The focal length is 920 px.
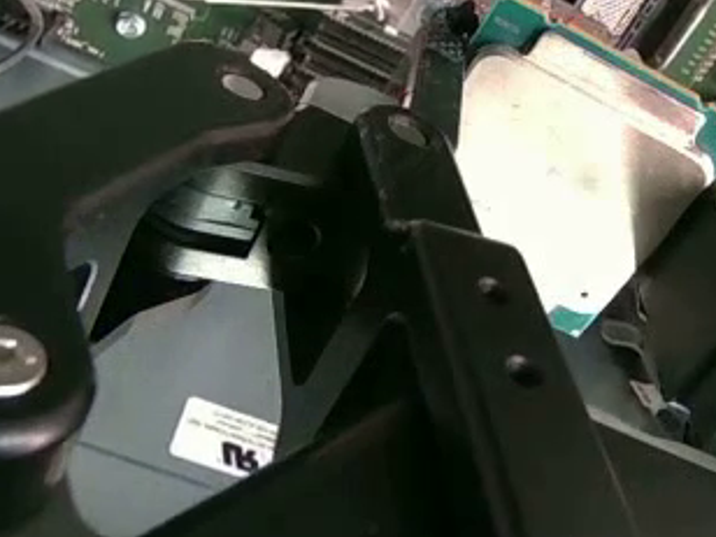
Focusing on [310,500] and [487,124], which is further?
[487,124]

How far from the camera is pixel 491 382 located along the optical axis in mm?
77

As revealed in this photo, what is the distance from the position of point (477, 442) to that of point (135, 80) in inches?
2.21

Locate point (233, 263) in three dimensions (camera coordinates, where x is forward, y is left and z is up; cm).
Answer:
(11.3, 1.4, 0.1)

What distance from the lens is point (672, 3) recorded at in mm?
241

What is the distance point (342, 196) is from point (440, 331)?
0.03 meters

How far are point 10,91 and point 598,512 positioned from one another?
23.5 cm

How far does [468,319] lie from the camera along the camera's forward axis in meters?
0.08

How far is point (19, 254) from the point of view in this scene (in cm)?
7.7

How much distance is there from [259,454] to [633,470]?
5.45 inches

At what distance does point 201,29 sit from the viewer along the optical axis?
27.4 cm

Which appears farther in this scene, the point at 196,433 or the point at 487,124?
the point at 196,433

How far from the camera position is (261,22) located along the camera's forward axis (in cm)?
26.6

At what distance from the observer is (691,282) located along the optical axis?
13.7cm

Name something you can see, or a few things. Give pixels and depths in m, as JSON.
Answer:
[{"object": "cpu", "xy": [570, 156], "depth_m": 0.141}]

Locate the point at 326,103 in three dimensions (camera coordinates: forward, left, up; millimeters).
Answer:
(122, 4, 22)

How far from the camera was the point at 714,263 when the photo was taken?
5.24 inches

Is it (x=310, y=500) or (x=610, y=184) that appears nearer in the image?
(x=310, y=500)
